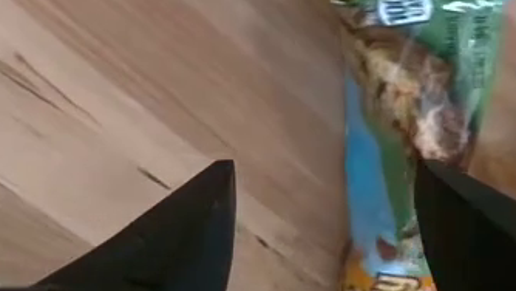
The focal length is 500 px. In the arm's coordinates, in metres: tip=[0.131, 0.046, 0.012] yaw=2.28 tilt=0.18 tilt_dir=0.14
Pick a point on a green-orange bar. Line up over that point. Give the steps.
Green-orange bar: at (410, 107)
Going straight down, the gripper lands at: (328, 100)
Error right in the image ≈ 0.018 m
Error up in the image ≈ 0.011 m
Image right, in the arm's axes = (cos(yaw), sin(yaw)) = (cos(2.28), sin(2.28)) = (-0.651, 0.759)
Image up, in the arm's axes = (-sin(yaw), cos(yaw)) = (-0.759, -0.651)
Move = error right × image right + error up × image up = 0.018 × (-0.651, 0.759) + 0.011 × (-0.759, -0.651) = (-0.020, 0.007) m
Goal = tip + move = (0.131, 0.046) + (-0.020, 0.007) = (0.111, 0.053) m
Distance to move = √((-0.020)² + 0.007²) = 0.021 m
Lined up to begin with (within 0.02 m)? 0.021 ≥ 0.02, so no
